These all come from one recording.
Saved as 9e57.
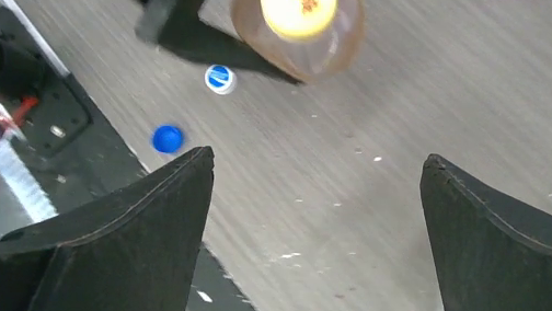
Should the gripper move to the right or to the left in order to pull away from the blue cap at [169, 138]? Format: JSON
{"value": "right"}
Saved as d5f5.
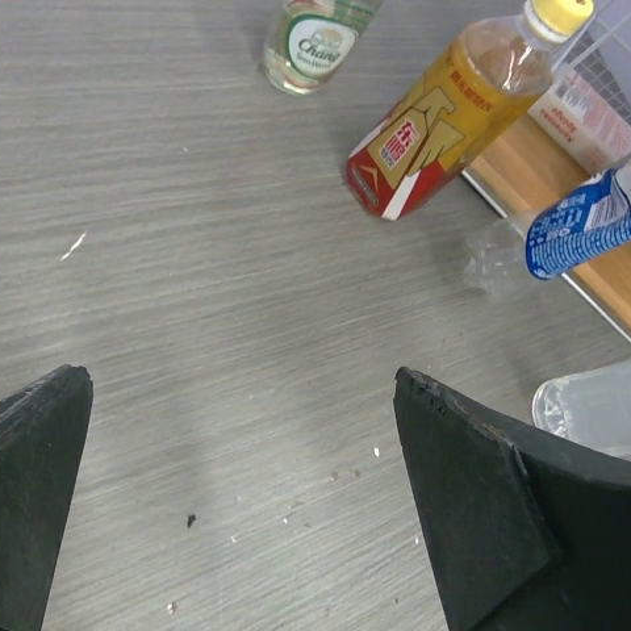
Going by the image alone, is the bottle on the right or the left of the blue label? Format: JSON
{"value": "left"}
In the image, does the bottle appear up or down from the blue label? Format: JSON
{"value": "up"}
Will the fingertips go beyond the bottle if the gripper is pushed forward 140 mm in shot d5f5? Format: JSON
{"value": false}
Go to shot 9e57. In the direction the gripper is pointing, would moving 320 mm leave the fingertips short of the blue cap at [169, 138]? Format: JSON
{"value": false}
